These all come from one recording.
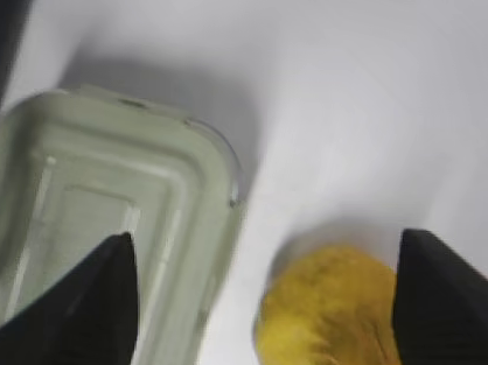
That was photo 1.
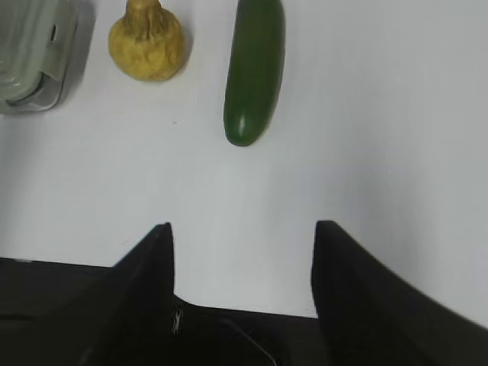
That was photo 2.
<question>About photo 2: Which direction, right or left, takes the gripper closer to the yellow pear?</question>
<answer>Left.</answer>
